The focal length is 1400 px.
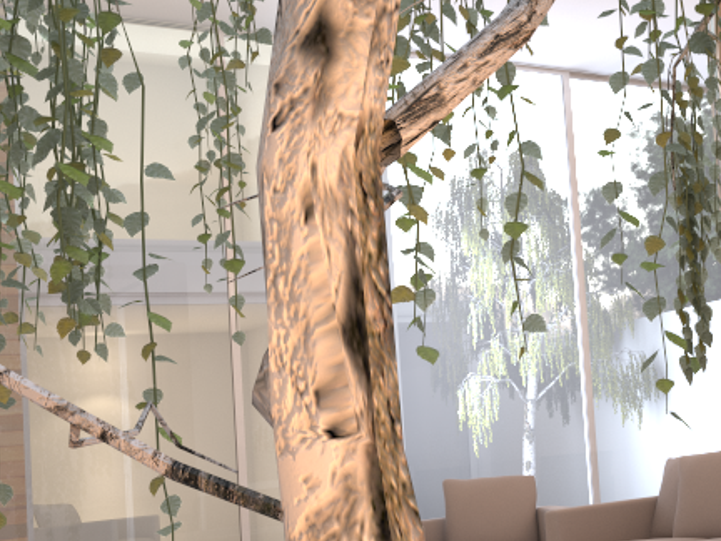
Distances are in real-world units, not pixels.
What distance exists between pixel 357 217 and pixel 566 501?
9.37 feet

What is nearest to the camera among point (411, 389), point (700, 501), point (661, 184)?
point (661, 184)

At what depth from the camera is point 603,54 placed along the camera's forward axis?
13.1 feet

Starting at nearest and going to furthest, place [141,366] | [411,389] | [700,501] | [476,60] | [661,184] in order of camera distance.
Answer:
[476,60]
[661,184]
[141,366]
[411,389]
[700,501]

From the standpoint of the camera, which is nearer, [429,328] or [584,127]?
[429,328]

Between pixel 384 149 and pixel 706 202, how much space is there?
101 centimetres

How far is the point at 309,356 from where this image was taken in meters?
0.98

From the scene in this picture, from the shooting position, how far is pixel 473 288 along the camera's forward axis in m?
3.71

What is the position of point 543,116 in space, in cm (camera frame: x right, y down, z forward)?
(47, -42, 388)

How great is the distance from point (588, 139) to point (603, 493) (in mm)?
978

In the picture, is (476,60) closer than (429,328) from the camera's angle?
Yes

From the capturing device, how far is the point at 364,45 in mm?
1015

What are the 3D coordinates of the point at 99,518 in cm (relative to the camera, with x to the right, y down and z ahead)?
(-50, 52, 327)

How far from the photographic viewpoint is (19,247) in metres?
2.04

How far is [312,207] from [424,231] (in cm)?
270

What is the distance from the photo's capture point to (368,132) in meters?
1.02

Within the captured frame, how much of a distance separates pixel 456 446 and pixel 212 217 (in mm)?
796

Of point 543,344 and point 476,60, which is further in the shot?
point 543,344

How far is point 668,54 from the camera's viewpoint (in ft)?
13.5

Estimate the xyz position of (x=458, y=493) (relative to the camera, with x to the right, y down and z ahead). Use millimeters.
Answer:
(242, 554, 3606)

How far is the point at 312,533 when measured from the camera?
0.96m

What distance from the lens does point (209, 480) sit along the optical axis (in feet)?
3.65

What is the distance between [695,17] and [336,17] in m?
3.35
